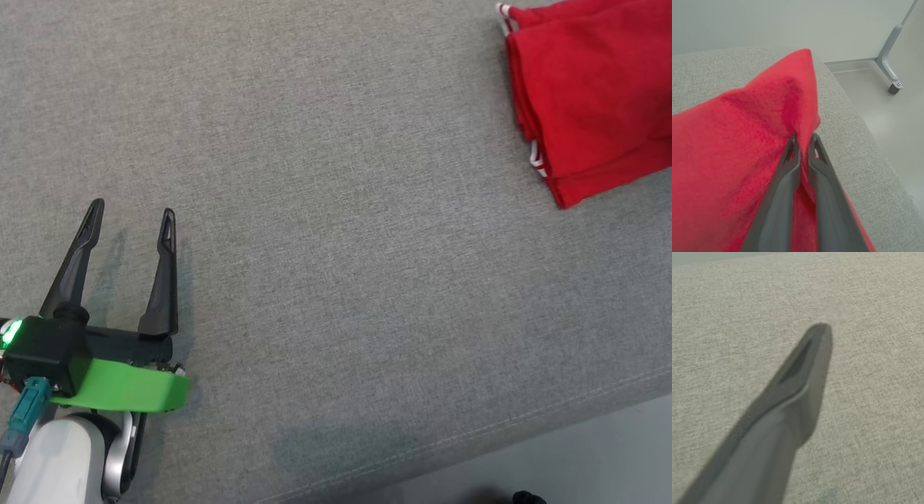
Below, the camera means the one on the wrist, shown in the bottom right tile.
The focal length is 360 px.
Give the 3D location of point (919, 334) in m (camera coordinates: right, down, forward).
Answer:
(0.073, -0.025, 0.211)

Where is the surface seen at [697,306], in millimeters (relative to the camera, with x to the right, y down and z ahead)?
(-66, -49, 260)

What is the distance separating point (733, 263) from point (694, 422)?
18.9cm

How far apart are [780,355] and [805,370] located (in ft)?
0.40

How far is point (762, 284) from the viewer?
0.28m

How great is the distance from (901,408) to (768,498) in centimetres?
11.1

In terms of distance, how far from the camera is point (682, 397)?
0.20 meters

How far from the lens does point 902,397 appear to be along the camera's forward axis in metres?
0.18

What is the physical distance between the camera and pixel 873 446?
160mm

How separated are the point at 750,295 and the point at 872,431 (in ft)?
0.48

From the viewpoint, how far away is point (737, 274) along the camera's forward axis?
0.30m

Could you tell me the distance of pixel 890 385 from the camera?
0.603ft

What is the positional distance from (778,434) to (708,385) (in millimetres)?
127

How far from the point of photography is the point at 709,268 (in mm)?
322

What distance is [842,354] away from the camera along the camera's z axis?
0.20 metres

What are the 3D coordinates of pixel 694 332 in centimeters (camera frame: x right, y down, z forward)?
(-6.0, -2.8, 23.6)

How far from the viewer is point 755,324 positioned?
234mm
